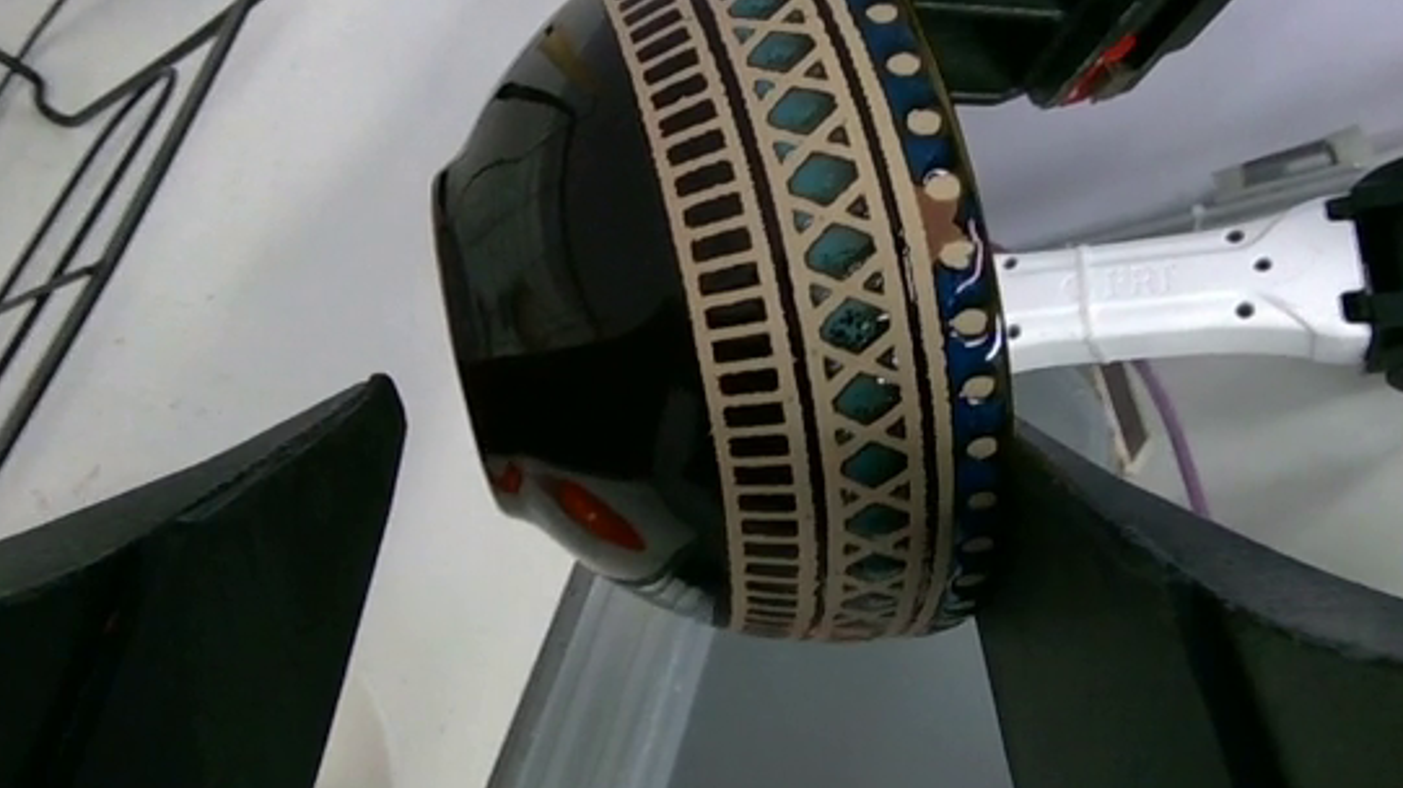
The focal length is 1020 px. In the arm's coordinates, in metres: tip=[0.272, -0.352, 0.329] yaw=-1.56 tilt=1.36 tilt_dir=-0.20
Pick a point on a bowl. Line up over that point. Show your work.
Bowl: pixel (742, 286)
Where the gripper would land: (72, 572)
Gap right in the image ~ -0.024 m, after correcting for the viewing angle (in raw pixels, the point is right of the landing spot)
Gap up in the image ~ 0.002 m
Image right, in the arm's axes = (cos(yaw), sin(yaw)) = (cos(-1.56), sin(-1.56)) = (0.011, -1.000)
Image up, in the arm's axes = (-sin(yaw), cos(yaw)) = (1.000, 0.011)
Move = gap right * image right + gap up * image up = -0.024 * (0.011, -1.000) + 0.002 * (1.000, 0.011) = (0.002, 0.024) m
New position = tip + move = (0.272, -0.352) + (0.002, 0.024) = (0.274, -0.328) m
Length of the move = sqrt(0.002**2 + 0.024**2) = 0.024 m
Already lined up (within 0.02 m)? 0.024 >= 0.02, so no
